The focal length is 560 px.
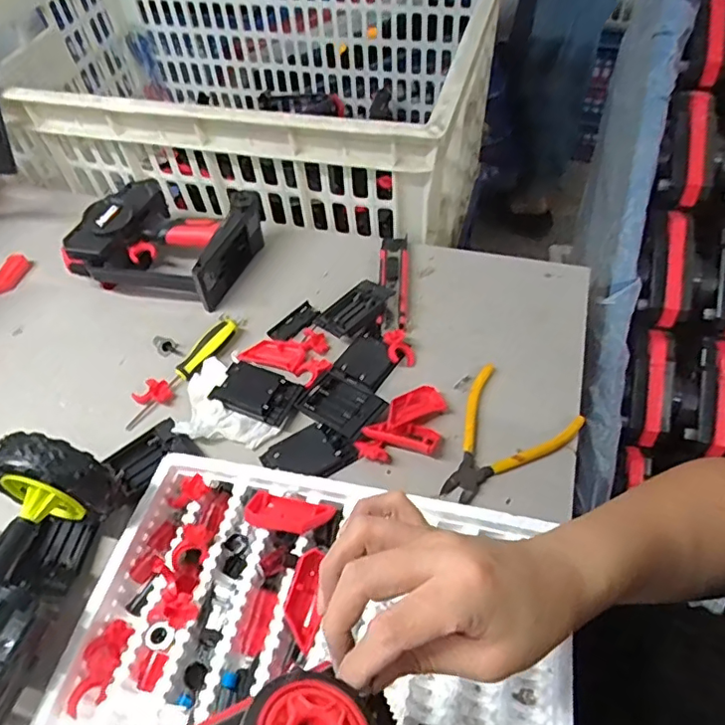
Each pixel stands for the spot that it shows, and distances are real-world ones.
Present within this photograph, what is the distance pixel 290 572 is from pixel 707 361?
0.56 meters

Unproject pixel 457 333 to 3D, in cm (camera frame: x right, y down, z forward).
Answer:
(10.4, -3.1, 61.1)

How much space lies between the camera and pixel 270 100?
1.29 m

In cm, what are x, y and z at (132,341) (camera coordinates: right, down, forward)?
(-25.9, -2.3, 63.1)

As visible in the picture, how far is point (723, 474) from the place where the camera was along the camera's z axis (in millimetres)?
382

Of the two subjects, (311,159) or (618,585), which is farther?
(311,159)

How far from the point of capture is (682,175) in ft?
2.29

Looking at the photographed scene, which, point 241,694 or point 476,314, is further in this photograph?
point 476,314

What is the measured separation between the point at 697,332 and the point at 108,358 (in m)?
0.69

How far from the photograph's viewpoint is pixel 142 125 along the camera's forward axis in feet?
2.28

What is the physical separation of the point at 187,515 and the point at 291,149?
0.43m

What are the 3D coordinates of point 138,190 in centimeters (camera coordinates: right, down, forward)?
(-27.4, -21.1, 68.5)

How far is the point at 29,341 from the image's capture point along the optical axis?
643 mm

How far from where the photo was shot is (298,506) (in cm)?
45.5

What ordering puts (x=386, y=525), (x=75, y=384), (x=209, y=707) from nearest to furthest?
(x=386, y=525), (x=209, y=707), (x=75, y=384)

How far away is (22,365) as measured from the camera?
62.5 centimetres

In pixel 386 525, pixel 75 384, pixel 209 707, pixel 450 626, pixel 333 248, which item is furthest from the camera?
pixel 333 248

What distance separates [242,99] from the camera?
1.30m

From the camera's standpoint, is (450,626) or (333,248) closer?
(450,626)

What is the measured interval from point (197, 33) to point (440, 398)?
1.09 m

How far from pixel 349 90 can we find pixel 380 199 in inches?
26.31

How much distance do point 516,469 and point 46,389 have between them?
49.7 centimetres

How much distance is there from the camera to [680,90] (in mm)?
656
